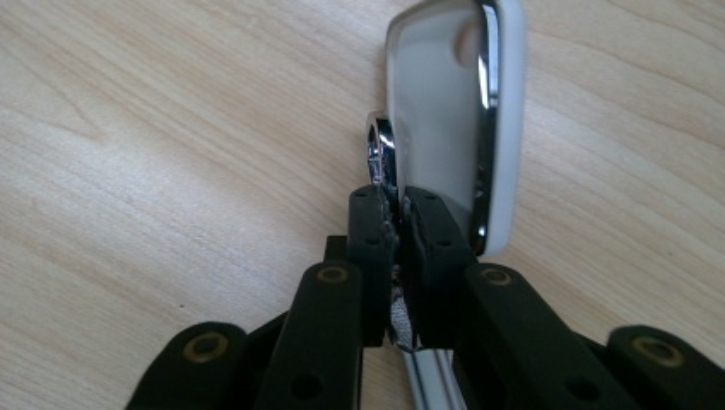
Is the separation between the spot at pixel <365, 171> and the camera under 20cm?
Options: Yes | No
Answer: Yes
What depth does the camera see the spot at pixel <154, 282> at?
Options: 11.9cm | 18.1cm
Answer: 11.9cm
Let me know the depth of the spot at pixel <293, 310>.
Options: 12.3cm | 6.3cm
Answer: 6.3cm
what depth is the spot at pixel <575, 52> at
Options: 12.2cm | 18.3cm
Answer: 12.2cm
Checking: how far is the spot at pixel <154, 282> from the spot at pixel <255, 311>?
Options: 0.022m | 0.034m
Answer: 0.034m
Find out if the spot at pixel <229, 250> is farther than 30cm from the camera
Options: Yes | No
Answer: No
